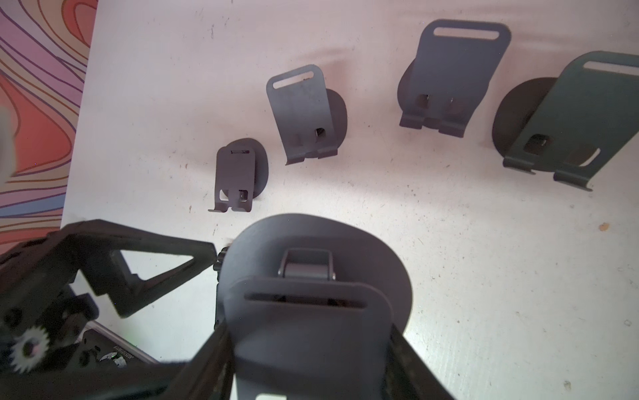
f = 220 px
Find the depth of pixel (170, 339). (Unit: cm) Approximately 35.4 cm.
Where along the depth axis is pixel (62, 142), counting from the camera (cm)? 48.9 cm from the camera.
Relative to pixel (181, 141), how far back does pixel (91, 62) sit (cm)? About 8.8 cm.
